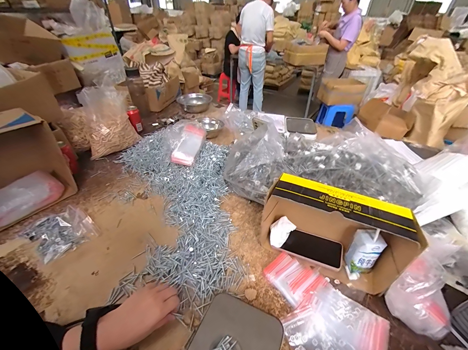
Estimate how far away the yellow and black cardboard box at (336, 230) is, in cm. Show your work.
Endpoints: (267, 196), (425, 248)
Real span ≈ 38.1 cm
Apparent span = √((425 − 267)² + (248 − 196)²) = 166 px
Focal length ≈ 210 px
Depth = focal length × real span / apparent span = 210 × 38.1 / 166 = 48.2 cm
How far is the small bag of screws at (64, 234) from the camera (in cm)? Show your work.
Endpoints: (36, 250), (92, 219)
Real span ≈ 16.7 cm
Apparent span = √((92 − 36)² + (250 − 219)²) = 64 px
Depth = focal length × real span / apparent span = 210 × 16.7 / 64 = 54.8 cm
